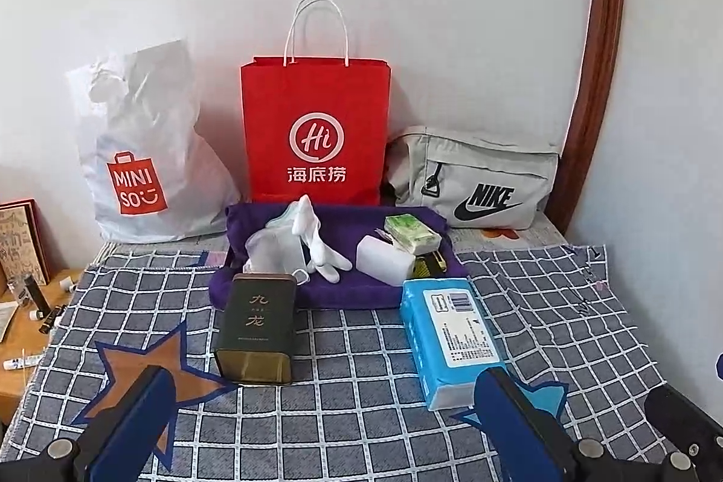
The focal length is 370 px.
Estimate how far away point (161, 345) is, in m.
0.428
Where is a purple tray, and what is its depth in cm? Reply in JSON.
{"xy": [247, 221], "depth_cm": 60.5}
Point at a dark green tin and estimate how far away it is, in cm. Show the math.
Position in the image: (257, 326)
Opposite edges: (220, 327), (295, 330)
Size in pixels = √((295 - 220)² + (330 - 327)²) = 75 px
Physical size ≈ 8.1 cm
Distance from the camera = focal length × physical size / size in pixels = 370 × 8.1 / 75 = 40.0 cm
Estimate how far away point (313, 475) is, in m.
0.317
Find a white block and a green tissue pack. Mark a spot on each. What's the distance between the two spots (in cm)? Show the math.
White block: pixel (384, 261), depth ≈ 51.2 cm
Green tissue pack: pixel (411, 234), depth ≈ 52.7 cm
Gap across the image ≈ 5.8 cm
Depth gap = 52.7 - 51.2 = 1.5 cm
Straight-line distance = √(gap across the image² + depth gap²) = √(5.8² + 1.5²) = 6.0 cm
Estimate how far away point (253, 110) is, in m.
0.530
